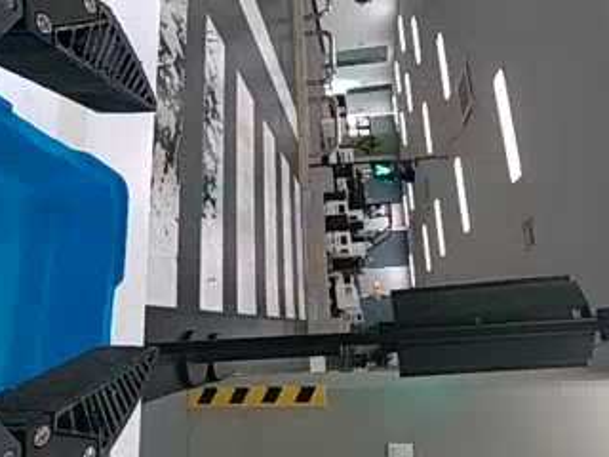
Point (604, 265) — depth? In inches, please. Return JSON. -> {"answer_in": 113.6}
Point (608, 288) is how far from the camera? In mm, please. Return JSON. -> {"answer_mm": 2854}
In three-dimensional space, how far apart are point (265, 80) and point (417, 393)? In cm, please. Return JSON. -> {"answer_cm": 394.9}
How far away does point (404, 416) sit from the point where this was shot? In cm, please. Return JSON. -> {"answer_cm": 216.6}
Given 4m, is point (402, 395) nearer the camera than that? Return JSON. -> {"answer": true}
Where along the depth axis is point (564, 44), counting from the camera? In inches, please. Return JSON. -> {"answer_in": 124.9}
